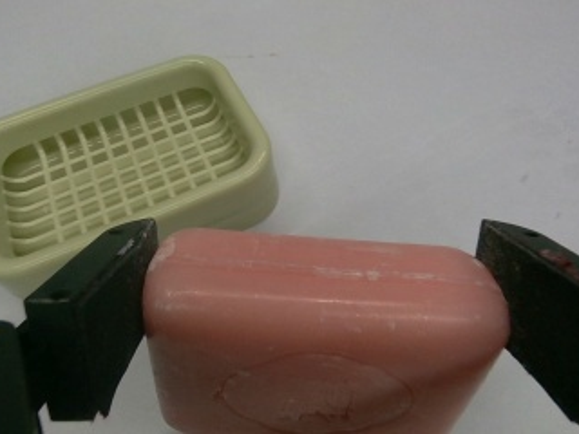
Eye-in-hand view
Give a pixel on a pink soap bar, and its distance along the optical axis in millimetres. (319, 333), 71 mm
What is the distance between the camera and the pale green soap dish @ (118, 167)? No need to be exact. about 179 mm
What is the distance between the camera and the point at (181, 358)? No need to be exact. about 75 mm
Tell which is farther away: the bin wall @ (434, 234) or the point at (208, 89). This photo doesn't show any bin wall.
